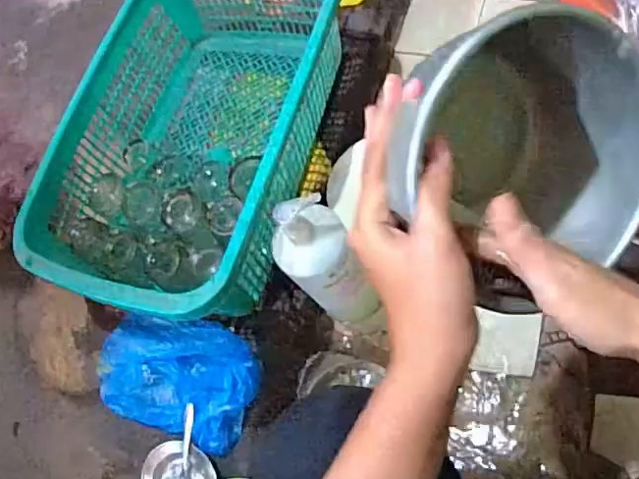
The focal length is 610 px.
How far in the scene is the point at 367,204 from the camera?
340mm

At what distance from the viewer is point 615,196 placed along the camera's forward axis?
1.325 ft

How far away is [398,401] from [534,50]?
0.280 metres

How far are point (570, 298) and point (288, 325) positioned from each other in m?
0.662

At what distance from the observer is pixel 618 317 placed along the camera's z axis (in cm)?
29.9

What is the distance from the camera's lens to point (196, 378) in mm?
889

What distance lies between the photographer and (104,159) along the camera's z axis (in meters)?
1.029

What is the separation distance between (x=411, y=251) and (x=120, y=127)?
0.856m

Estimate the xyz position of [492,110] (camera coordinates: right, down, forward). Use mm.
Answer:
(133, -102, 454)

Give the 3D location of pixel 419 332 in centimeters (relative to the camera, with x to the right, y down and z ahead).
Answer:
(5.3, 5.0, 32.1)

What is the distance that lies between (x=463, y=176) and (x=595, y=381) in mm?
558

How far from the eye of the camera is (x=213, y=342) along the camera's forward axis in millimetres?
890

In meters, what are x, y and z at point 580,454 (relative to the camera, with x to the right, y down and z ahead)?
(0.378, 0.333, 0.814)

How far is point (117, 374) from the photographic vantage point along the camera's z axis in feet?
2.972

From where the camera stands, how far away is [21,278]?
1.095 meters

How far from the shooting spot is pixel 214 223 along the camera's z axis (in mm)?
880
